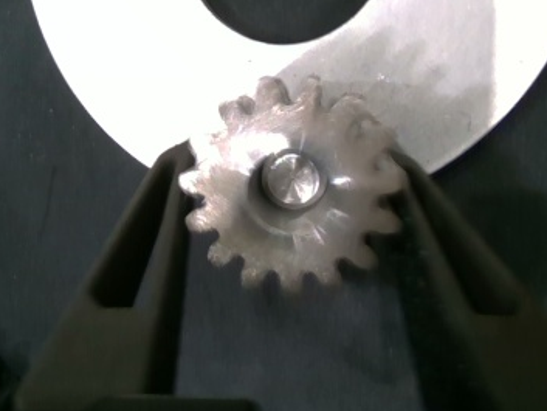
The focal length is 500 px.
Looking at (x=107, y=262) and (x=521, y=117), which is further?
(x=521, y=117)

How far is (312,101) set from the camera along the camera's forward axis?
0.10 m

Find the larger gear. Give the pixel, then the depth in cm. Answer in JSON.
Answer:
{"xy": [290, 193], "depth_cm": 10.4}

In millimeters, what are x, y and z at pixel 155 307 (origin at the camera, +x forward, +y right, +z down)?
(77, -18, 16)

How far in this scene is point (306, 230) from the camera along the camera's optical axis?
102 millimetres

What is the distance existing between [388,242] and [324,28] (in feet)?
0.20

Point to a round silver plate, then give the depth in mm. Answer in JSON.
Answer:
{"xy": [104, 67], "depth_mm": 132}

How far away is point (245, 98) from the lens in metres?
0.11

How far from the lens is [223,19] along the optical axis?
130 mm

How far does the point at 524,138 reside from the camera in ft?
0.44

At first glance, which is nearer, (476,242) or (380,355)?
(476,242)

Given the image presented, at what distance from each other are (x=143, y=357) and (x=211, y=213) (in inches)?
1.41

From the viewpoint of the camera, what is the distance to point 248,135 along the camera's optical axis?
0.331 feet

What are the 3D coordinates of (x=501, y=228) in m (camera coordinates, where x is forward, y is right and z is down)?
(0.141, 0.062, 0.006)

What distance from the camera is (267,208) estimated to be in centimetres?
10.3

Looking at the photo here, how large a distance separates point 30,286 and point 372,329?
0.11 m

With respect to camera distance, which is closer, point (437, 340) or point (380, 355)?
point (437, 340)

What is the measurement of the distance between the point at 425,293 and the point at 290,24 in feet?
0.25

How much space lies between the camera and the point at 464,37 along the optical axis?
12.3cm
